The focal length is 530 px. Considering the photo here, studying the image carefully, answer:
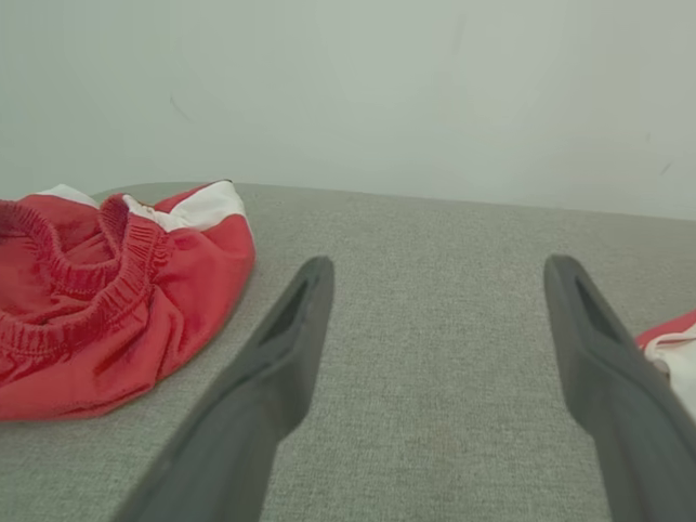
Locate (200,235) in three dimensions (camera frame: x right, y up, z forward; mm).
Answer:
(-84, 15, 322)

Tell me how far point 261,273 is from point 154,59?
0.390m

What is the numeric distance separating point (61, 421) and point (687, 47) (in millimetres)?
632

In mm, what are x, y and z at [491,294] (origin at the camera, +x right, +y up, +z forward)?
(90, -20, 315)

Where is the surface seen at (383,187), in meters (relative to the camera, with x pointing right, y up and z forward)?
(0.046, 0.089, 0.637)

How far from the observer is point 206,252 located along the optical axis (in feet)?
1.011

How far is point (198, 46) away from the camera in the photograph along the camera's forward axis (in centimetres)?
60.0

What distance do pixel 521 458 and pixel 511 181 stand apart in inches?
17.64

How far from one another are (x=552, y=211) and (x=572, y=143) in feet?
0.612

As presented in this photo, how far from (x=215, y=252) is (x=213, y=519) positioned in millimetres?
250

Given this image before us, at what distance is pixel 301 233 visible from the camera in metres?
0.392

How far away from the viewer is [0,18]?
624mm

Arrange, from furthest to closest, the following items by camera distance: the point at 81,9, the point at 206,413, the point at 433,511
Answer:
the point at 81,9 > the point at 433,511 > the point at 206,413

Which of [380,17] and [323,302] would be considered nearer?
[323,302]

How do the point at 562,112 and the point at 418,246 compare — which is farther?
the point at 562,112

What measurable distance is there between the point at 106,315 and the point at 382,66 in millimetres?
420

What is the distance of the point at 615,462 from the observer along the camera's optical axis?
2.62 inches

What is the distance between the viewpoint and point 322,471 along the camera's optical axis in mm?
220

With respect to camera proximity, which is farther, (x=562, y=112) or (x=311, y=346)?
(x=562, y=112)

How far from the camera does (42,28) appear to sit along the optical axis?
2.035 ft

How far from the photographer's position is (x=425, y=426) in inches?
9.21

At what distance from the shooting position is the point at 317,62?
58.6 cm

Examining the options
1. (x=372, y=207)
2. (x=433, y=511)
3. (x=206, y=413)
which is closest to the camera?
(x=206, y=413)
